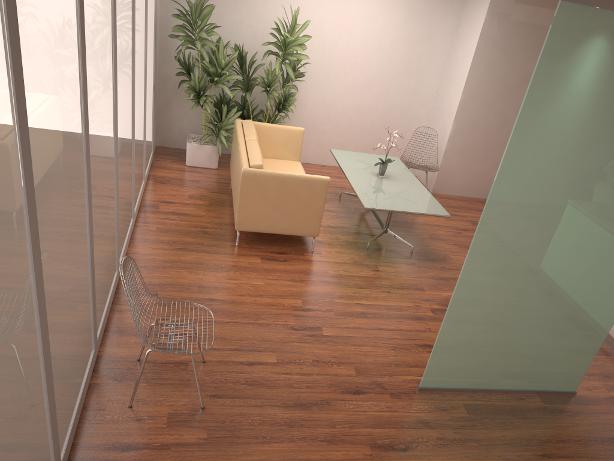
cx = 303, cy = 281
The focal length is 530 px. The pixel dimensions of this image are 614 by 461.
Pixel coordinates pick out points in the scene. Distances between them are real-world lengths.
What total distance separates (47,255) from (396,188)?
14.3ft

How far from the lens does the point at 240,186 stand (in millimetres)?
5014

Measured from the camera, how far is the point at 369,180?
19.7ft

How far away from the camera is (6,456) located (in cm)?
186

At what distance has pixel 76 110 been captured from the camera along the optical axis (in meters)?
2.56

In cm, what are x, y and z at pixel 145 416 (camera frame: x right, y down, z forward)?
(-96, 82, 323)

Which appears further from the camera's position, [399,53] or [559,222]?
[399,53]

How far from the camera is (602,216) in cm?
330

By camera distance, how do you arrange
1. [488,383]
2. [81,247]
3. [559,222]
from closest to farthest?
[81,247]
[559,222]
[488,383]

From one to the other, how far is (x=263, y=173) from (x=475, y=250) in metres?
2.37

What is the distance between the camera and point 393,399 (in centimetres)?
374

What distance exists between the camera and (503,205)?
3.15 metres

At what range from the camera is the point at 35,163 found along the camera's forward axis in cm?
197

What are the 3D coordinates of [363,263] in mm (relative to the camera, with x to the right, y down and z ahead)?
(618, -193, 5462)

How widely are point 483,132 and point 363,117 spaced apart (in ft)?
5.60

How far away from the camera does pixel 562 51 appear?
8.93ft

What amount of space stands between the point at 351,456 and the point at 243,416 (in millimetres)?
717

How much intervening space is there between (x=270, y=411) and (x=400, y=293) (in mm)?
2103

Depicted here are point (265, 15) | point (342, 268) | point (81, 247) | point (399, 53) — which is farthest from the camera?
point (399, 53)

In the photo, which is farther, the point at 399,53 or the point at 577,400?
the point at 399,53

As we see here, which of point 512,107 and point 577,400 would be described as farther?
point 512,107

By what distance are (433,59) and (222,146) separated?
3228 millimetres

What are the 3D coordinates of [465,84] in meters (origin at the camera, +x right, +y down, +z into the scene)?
(2.14, -2.60, 6.98)
